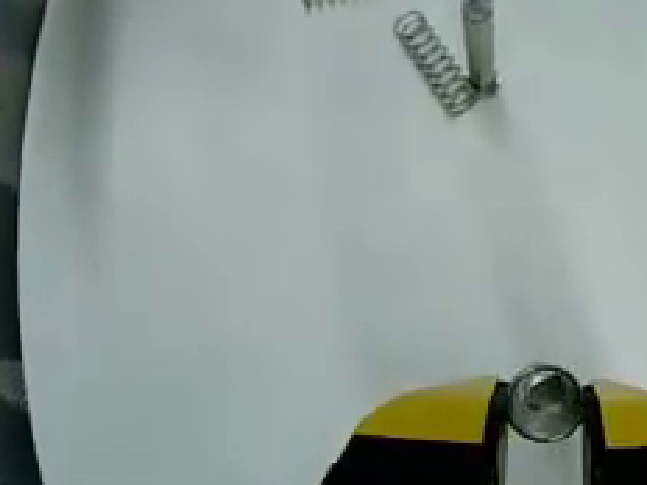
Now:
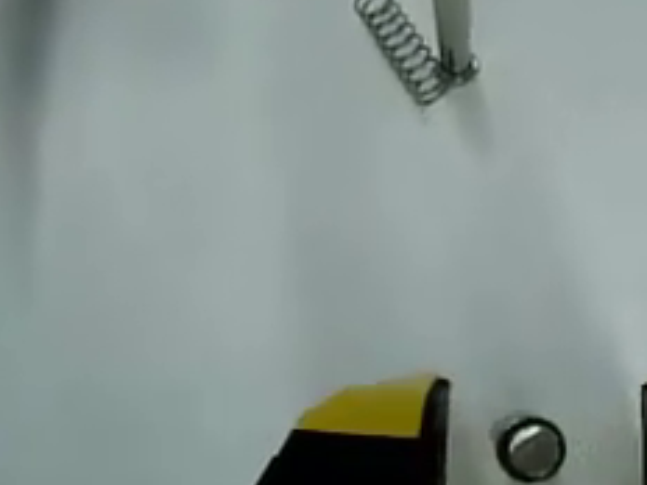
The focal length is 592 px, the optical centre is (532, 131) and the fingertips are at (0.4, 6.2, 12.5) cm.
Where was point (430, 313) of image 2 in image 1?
[462, 313]
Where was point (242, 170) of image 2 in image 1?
[298, 179]
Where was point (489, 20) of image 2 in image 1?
[510, 43]
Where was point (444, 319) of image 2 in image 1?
[474, 318]
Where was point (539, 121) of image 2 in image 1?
[553, 133]
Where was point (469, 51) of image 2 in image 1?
[494, 71]
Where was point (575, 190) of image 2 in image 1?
[583, 195]
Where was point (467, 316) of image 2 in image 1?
[494, 315]
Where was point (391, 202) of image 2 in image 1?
[428, 205]
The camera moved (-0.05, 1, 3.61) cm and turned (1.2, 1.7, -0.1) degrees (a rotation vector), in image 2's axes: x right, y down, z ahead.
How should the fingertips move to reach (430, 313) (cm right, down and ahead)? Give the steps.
Same point in image 1: (462, 313)
Lens distortion: too large to triangulate
Estimated depth ≈ 18.2 cm
Right of the camera ≈ -3.3 cm
Down from the camera ≈ 5.9 cm
Offset = (right, down, depth) − fingertips = (-3.3, 5.9, 18.2) − (0.4, 6.2, 12.5) = (-3.7, -0.3, 5.7) cm
Between the fingers? no
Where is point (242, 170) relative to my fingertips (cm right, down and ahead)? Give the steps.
Same point in image 1: (298, 179)
Lens distortion: too large to triangulate
Estimated depth ≈ 19.8 cm
Right of the camera ≈ -10.6 cm
Down from the camera ≈ 1.5 cm
Offset = (right, down, depth) − fingertips = (-10.6, 1.5, 19.8) − (0.4, 6.2, 12.5) = (-11.0, -4.7, 7.3) cm
Between the fingers? no
